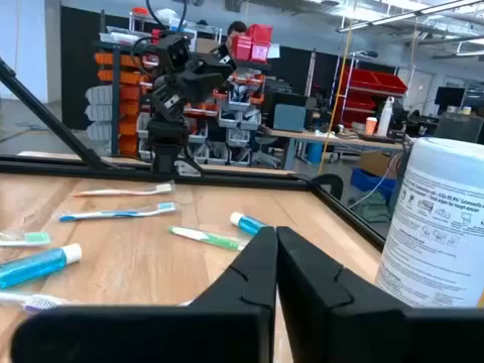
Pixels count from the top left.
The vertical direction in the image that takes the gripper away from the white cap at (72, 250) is up.
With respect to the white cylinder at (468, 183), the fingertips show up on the left side of the frame.
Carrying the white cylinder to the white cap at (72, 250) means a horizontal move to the left in the frame.
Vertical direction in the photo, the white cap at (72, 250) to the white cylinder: up.
